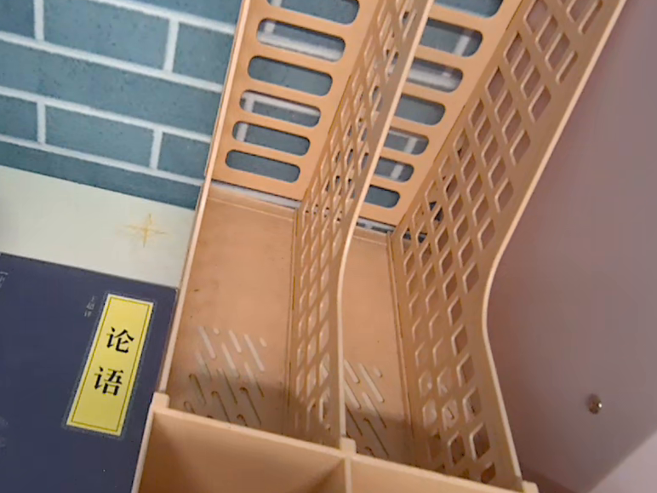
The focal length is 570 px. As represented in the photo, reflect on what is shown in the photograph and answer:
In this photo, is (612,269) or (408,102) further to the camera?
(408,102)

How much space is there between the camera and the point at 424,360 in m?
0.401

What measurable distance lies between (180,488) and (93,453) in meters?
0.059

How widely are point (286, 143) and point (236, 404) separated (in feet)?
0.657

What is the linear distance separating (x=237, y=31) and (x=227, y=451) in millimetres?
236

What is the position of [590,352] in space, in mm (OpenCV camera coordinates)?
(116, 47, 301)

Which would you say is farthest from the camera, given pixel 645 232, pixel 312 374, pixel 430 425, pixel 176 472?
pixel 430 425

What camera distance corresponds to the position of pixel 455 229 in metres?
0.412

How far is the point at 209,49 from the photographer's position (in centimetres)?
41.0

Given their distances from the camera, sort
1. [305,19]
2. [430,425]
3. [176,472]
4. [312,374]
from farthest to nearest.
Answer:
[305,19] → [430,425] → [312,374] → [176,472]

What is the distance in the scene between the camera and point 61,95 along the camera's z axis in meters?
0.417

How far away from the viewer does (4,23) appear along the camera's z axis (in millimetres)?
378

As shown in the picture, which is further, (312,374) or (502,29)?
(502,29)

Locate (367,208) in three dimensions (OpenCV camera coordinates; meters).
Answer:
(0.026, -0.027, 0.496)

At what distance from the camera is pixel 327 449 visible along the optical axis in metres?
0.241

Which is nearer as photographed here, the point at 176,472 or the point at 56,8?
the point at 176,472

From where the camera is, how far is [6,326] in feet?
1.031

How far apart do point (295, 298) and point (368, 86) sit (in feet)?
0.457

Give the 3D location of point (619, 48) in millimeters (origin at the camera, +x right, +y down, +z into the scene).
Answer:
(129, -85, 317)

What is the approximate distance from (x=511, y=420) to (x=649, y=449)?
0.292 ft

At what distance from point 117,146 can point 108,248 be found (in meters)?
0.093

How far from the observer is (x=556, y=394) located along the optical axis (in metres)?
0.319

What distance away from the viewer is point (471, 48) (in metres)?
0.428
